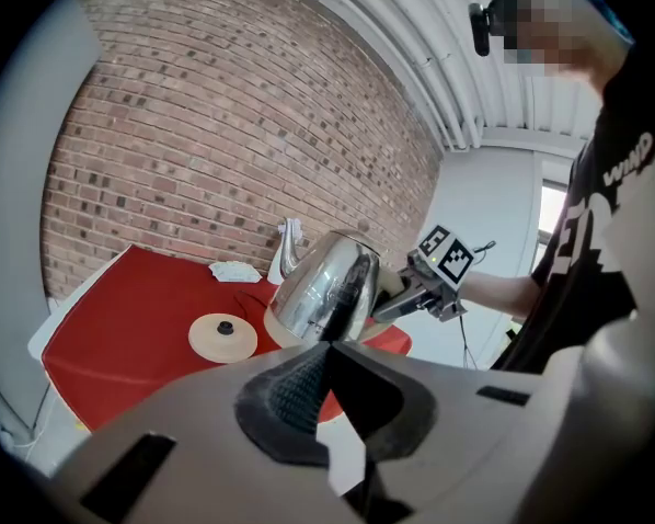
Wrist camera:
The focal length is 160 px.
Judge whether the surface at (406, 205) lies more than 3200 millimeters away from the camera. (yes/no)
No.

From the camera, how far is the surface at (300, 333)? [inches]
8.1 inches or so.

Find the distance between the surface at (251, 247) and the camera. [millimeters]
The depth is 788 millimeters.

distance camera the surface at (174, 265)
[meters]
Estimated at 0.523 meters.

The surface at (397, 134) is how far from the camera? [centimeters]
Depth: 108.8 centimeters.

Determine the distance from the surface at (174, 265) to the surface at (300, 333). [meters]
I get 0.662 meters.

